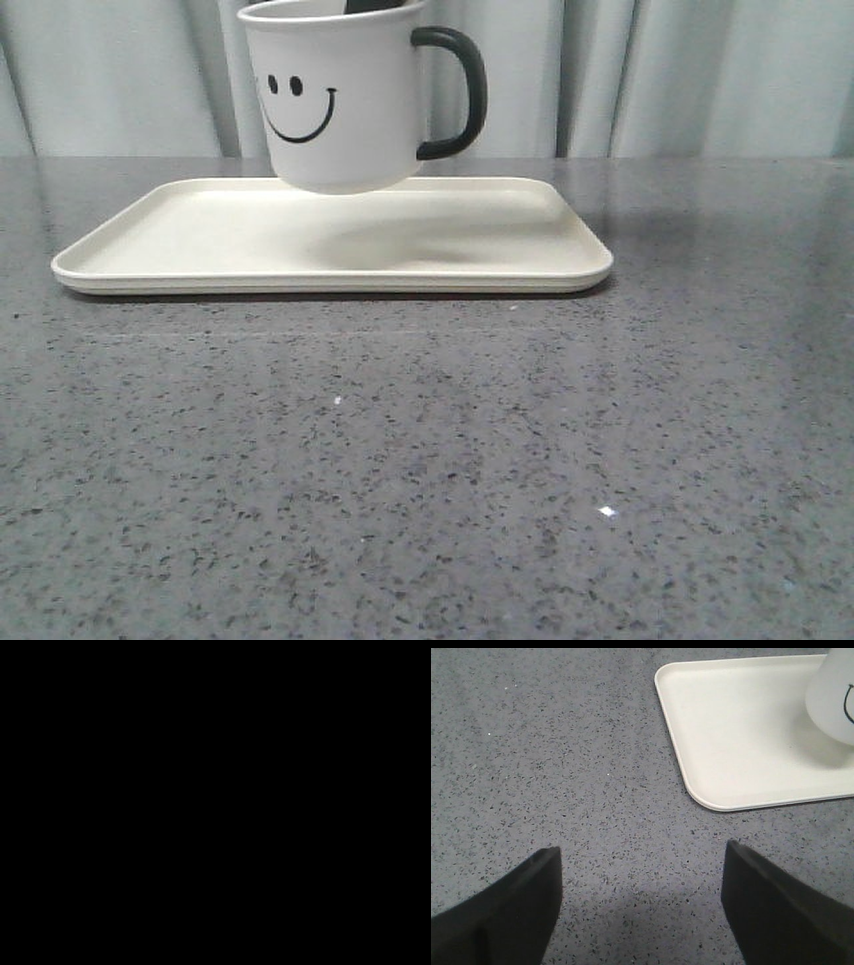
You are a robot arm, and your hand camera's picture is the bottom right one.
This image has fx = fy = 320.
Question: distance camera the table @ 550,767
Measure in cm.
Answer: 32.0 cm

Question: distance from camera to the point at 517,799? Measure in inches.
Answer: 11.7 in

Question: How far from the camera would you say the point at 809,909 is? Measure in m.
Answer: 0.072 m

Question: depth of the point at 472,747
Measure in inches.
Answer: 12.9 in

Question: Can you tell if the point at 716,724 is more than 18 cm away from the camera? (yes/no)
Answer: Yes

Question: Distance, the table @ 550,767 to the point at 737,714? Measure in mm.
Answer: 219 mm

